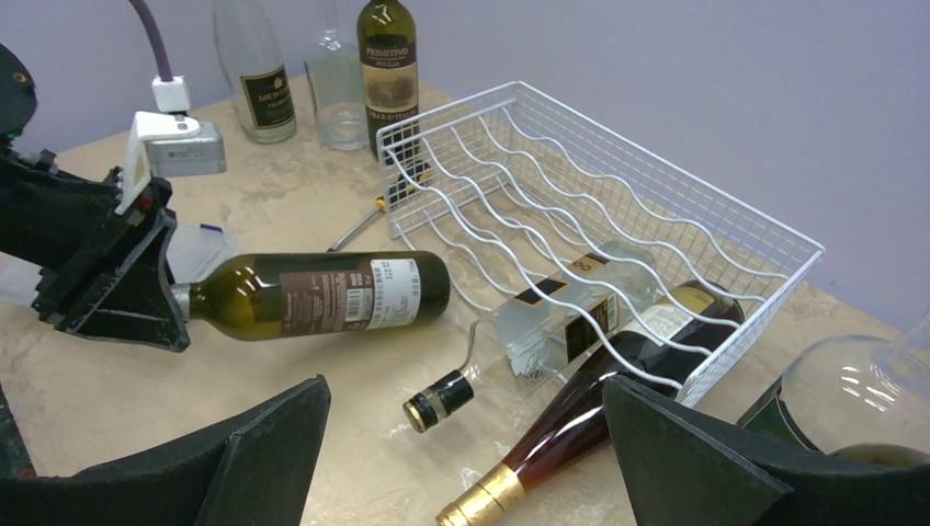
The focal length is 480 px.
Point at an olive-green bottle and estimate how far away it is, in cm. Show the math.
Location: (269, 296)
Opposite edges: (310, 254), (312, 333)
Size in pixels = sqrt((312 - 310)^2 + (333 - 254)^2) = 79 px
True size: about 6.6 cm
Distance from the camera = focal length * true size / size in pixels = 480 * 6.6 / 79 = 40.1 cm
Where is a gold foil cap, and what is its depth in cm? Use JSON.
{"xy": [495, 493], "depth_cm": 34.3}
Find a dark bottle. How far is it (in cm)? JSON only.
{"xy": [385, 30], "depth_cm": 56.8}
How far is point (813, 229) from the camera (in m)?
0.55
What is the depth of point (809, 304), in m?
0.55
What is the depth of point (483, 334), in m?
0.45
